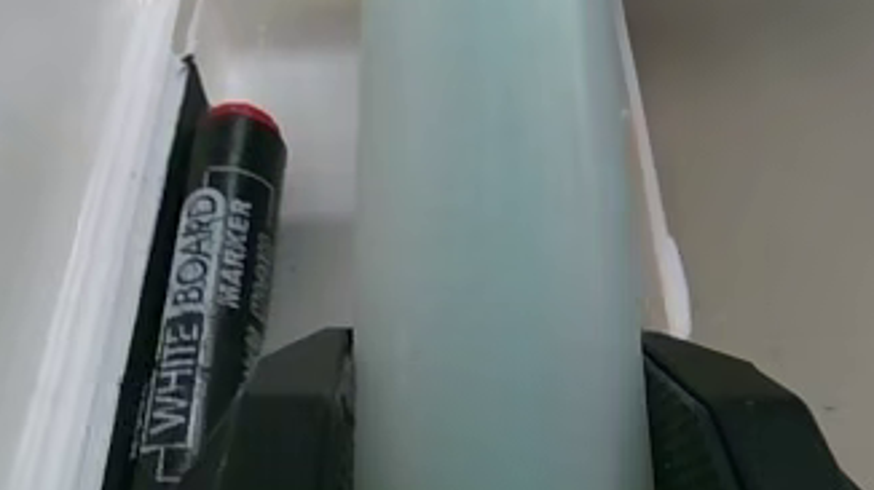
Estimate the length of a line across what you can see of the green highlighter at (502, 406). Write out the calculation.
Actual size ≈ 2.4 cm
Edge pixels: (357, 406), (644, 406)
Size in pixels = 644 - 357 = 287 px
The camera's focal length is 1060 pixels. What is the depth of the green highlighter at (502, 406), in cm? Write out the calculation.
Depth = focal length · actual size / size in pixels = 1060 · 2.4 / 287 = 8.9 cm
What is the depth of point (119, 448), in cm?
15.7
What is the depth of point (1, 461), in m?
0.140
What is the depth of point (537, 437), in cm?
8.7
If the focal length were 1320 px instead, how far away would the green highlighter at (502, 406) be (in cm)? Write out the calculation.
Depth = focal length · actual size / size in pixels = 1320 · 2.4 / 287 = 11.0 cm
